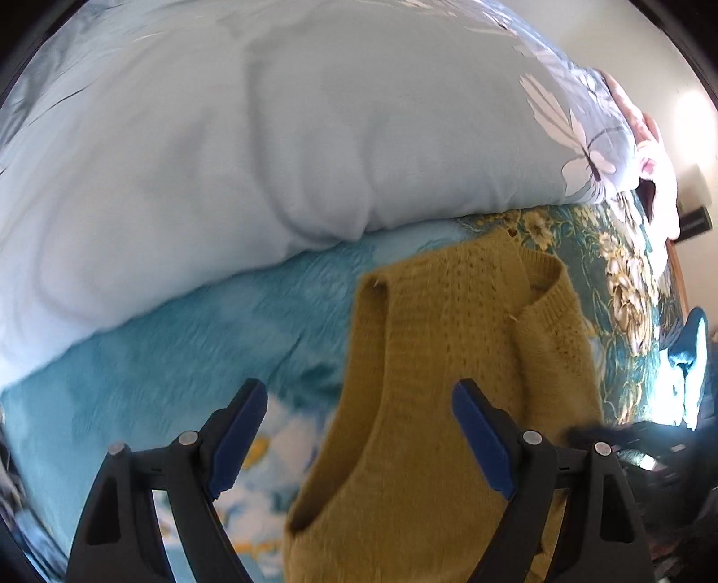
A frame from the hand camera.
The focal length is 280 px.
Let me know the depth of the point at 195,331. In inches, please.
Approximately 5.6 inches.
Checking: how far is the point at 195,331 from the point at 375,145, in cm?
Approximately 15.2 centimeters.
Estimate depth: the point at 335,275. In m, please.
Approximately 0.163 meters.
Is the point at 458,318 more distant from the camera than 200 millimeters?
No.
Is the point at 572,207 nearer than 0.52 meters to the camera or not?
Yes.
